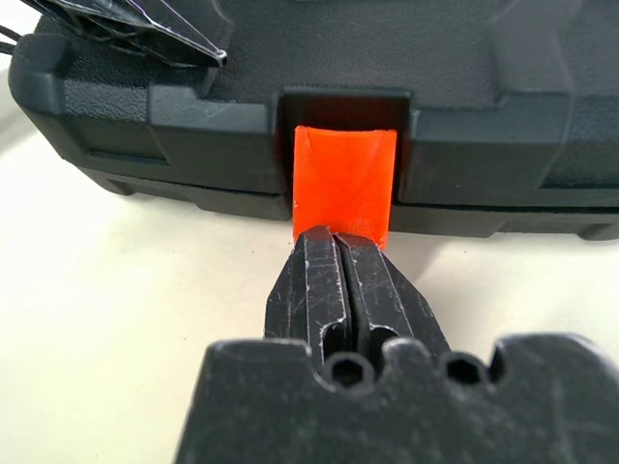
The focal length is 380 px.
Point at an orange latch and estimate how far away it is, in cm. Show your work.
Position in the image: (343, 179)
Edges: (293, 185), (392, 189)
Span in pixels = √((392 - 293)² + (189 - 185)²) = 99 px
Real span ≈ 2.9 cm
Depth = focal length · real span / span in pixels = 380 · 2.9 / 99 = 11.1 cm
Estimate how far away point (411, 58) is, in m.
0.110
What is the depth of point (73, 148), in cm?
13.6
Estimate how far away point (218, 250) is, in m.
0.151
